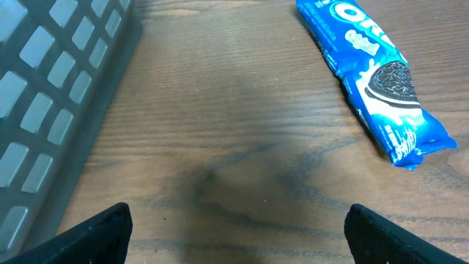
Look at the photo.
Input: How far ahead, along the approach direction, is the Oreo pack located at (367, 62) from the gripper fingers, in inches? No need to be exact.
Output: 5 in
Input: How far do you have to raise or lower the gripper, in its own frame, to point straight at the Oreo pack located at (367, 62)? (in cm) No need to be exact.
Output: 4 cm up
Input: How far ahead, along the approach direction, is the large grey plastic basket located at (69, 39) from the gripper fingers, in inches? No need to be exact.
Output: 4 in
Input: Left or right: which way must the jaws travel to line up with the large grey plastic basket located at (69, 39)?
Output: left
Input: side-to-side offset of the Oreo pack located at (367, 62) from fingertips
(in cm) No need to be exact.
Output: 11 cm right
